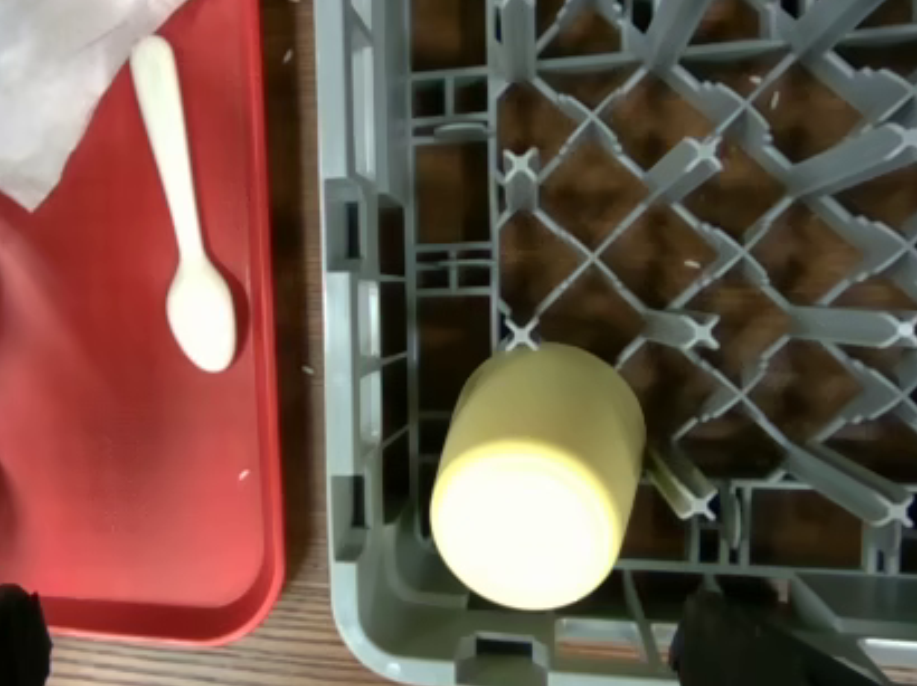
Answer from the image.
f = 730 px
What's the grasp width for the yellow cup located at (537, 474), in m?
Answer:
Around 0.060 m across.
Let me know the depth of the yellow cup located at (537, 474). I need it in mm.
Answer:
Depth: 211 mm.
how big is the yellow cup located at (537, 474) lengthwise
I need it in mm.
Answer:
Roughly 85 mm.
